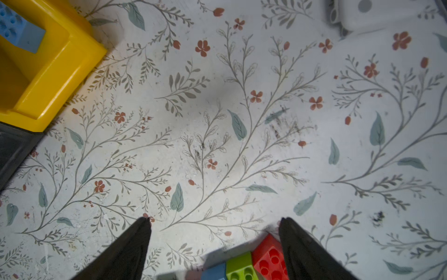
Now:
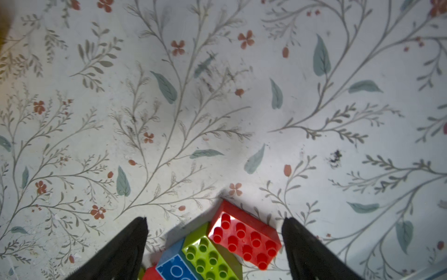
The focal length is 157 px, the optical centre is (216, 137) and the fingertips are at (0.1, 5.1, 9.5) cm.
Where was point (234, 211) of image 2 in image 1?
[279, 247]
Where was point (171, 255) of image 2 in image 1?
[214, 278]
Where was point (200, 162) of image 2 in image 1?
[254, 195]
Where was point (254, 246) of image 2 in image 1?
out of view
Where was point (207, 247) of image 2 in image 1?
[252, 276]
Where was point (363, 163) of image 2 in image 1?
[403, 228]
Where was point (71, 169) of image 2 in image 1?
[132, 176]
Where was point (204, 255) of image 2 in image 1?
out of view
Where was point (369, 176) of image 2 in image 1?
[406, 241]
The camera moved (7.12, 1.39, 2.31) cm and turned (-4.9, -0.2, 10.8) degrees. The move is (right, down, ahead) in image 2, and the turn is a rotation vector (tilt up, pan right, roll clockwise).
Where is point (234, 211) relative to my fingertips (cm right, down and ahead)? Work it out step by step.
Same point in image 1: (279, 247)
Lens distortion: small
With the camera's turn undone = (279, 247) rotated by (4.9, 0.2, -10.8) degrees = (294, 215)
Disparity in x = 294 - 234 = 60 px
Pixels from centre = 294 - 216 = 78 px
Depth = (focal length × move right - pixels from centre × move ahead) / disparity = (157 × 7.12 - 78 × 2.31) / 60 = (1117.84 - 180.18) / 60 = 937.66 / 60 = 15.6 cm
Right of the camera ≈ 1.7 cm
Down from the camera ≈ 6.9 cm
From the fingertips = (right, down, depth) - fingertips = (1.7, 6.9, 15.6) - (0.1, 5.1, 9.5) = (1.6, 1.8, 6.1) cm
Would the fingertips close on that exact spot? no
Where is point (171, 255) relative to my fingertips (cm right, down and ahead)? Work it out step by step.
Same point in image 1: (214, 278)
Lens distortion: small
With the camera's turn undone = (214, 278) rotated by (4.9, 0.2, -10.8) degrees = (238, 254)
Disparity in x = 238 - 171 = 67 px
Pixels from centre = 238 - 216 = 22 px
Depth = (focal length × move right - pixels from centre × move ahead) / disparity = (157 × 7.12 - 22 × 2.31) / 67 = (1117.84 - 50.82) / 67 = 1067.02 / 67 = 15.9 cm
Right of the camera ≈ -4.7 cm
Down from the camera ≈ 11.1 cm
From the fingertips = (right, down, depth) - fingertips = (-4.7, 11.1, 15.9) - (0.1, 5.1, 9.5) = (-4.8, 6.0, 6.4) cm
Would the fingertips close on that exact spot? no
